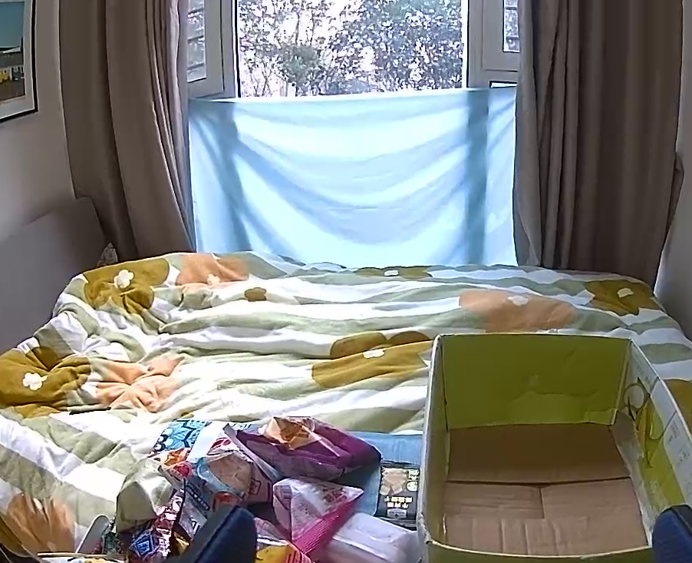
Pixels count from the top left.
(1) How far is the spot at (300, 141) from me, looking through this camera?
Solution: Approximately 1.74 m
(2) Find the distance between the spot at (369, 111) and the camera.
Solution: Approximately 1.66 m
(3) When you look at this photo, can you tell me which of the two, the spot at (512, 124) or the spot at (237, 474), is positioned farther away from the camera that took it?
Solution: The spot at (512, 124)
